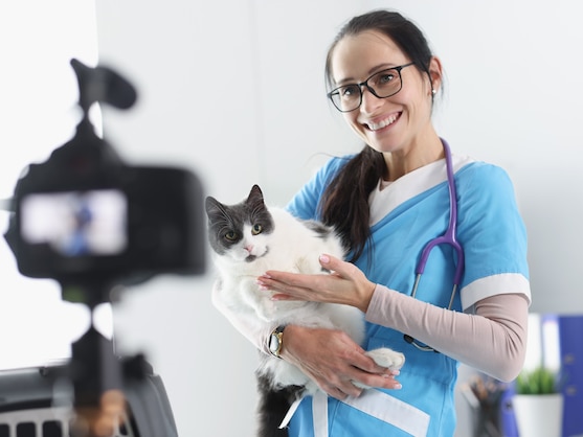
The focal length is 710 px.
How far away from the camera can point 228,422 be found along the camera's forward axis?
6.09ft

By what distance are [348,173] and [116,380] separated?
3.39 feet

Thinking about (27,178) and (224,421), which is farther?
(224,421)

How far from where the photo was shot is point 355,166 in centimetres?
131

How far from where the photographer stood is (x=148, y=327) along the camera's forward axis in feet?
2.52

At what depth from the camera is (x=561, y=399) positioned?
2344 mm

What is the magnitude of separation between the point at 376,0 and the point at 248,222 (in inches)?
96.9

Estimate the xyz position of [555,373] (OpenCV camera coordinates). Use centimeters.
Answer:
(89, 52, 238)

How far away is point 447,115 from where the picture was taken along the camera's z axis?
3014 millimetres

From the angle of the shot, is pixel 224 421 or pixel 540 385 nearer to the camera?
pixel 224 421

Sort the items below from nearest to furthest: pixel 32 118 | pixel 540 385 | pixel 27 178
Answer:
pixel 27 178, pixel 32 118, pixel 540 385

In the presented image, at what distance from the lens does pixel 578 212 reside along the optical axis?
2564 millimetres

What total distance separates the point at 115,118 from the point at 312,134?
2.68 m

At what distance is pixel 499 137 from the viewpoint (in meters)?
2.82

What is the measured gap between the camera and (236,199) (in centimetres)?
198

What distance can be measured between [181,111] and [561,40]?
5.06ft

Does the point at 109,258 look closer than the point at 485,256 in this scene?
Yes

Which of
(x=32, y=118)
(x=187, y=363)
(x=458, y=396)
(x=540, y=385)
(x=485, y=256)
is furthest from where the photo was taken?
(x=458, y=396)

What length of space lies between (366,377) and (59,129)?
2.57ft

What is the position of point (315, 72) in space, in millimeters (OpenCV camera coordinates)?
(102, -621, 3013)

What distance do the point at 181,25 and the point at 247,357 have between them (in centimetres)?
110

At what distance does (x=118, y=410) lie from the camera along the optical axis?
29 centimetres

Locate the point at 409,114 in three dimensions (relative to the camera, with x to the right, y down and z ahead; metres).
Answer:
(0.19, -0.17, 1.16)
